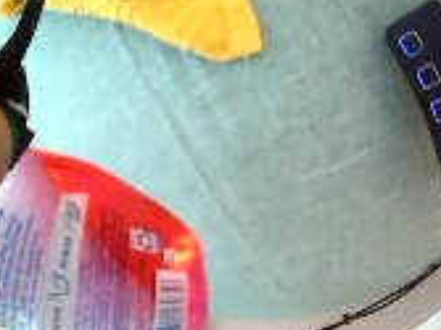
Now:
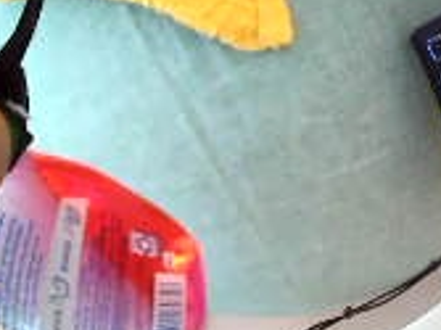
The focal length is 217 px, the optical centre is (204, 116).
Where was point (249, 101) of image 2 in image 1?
[225, 108]
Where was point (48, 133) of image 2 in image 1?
[48, 140]
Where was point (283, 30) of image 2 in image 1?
[252, 39]
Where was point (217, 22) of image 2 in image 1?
[190, 36]
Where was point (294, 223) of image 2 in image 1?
[278, 224]
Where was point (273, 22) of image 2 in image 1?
[241, 33]
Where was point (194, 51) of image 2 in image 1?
[173, 63]
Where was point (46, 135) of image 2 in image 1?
[46, 140]
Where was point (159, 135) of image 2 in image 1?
[146, 142]
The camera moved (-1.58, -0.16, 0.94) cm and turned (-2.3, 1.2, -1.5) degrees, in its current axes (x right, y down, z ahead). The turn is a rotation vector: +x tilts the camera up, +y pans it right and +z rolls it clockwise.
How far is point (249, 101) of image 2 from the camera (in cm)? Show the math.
Match in image 1: (225, 108)
Lens distortion: small
Without the rotation = (225, 108) rotated by (2.3, -1.2, 1.5) degrees = (221, 100)
Shift in x = 221 - 249 = -28 px
Pixels from centre = 221 - 204 = 17 px
Depth = (focal length × move right - pixels from centre × move ahead) / shift = (217 × (-1.58) - 17 × 0.94) / (-28) = (-342.86 - 15.98) / (-28) = -358.84 / (-28) = 12.8 cm
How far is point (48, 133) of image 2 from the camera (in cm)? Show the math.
Match in image 1: (48, 140)
Lens distortion: too large to triangulate
Estimated depth ≈ 19.3 cm
